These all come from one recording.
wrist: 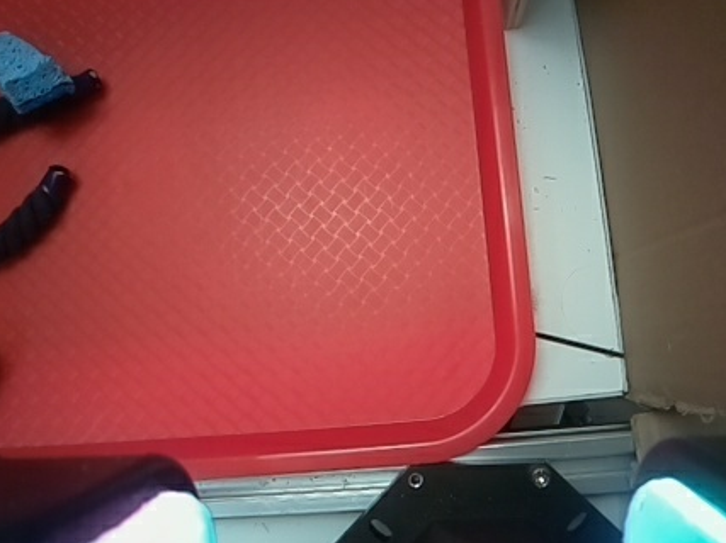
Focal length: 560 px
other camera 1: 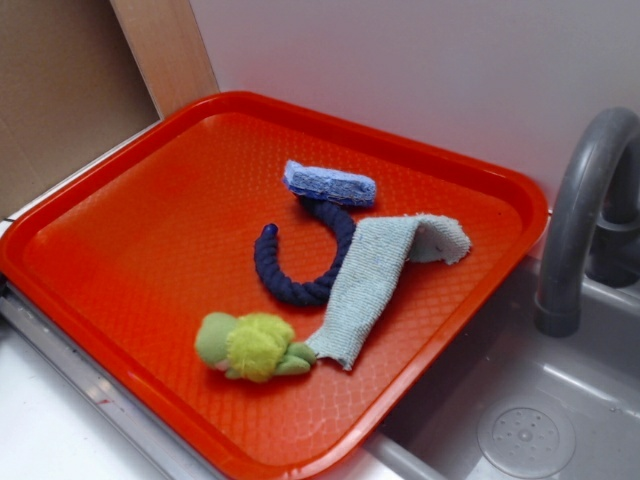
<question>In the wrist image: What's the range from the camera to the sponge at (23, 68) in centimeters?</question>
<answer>Approximately 27.0 centimetres</answer>
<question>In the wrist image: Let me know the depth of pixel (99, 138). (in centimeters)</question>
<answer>Approximately 30.6 centimetres</answer>
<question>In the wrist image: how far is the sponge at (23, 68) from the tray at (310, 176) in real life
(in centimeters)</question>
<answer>Approximately 14.6 centimetres</answer>
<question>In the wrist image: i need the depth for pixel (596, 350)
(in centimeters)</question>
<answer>Approximately 27.6 centimetres</answer>
